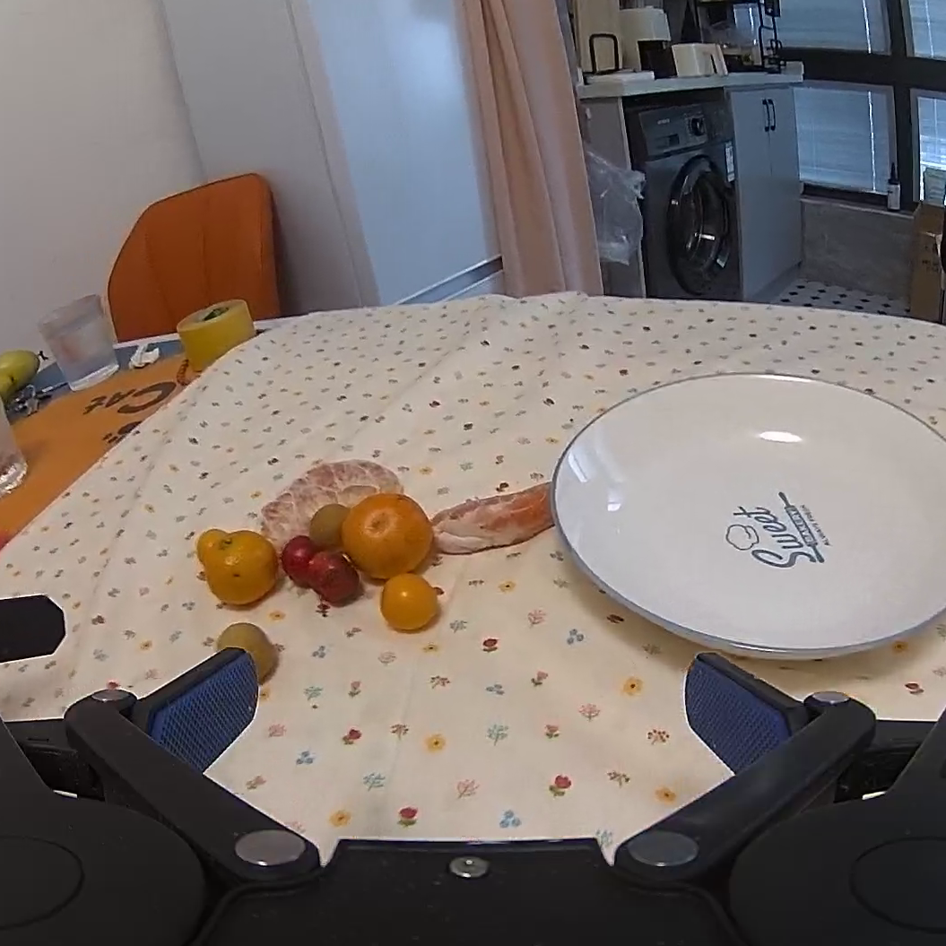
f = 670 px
Operator: Given the yellow tape roll and the small orange fruit near (406, 601), return the one closer to the camera.
Robot: the small orange fruit
Operator: What is the distance between the camera and the white plate? In centimeters, please.
Robot: approx. 30.9 cm
Operator: how far is the white plate near (765, 516) from the yellow tape roll near (212, 330) in real life
In centimeters, please.
Robot: approx. 55.3 cm
Operator: the small orange fruit near (406, 601) how wide
In centimeters, please.
Robot: approx. 2.6 cm
